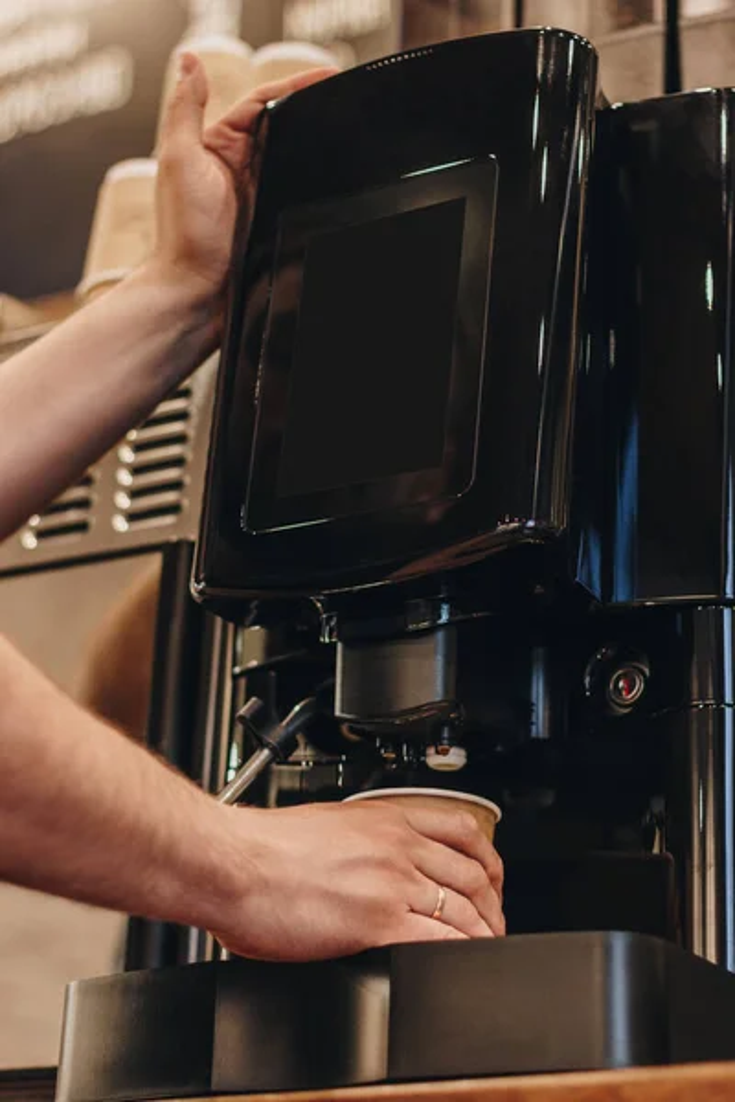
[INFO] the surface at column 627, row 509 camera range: 1.6 m
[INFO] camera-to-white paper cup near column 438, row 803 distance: 1.5 m
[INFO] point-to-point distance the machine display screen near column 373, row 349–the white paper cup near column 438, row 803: 0.3 m
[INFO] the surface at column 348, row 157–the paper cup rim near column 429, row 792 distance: 0.4 m
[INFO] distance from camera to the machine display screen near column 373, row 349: 1.6 m
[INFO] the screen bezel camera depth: 1.6 m
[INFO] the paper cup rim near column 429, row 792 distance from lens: 1.5 m
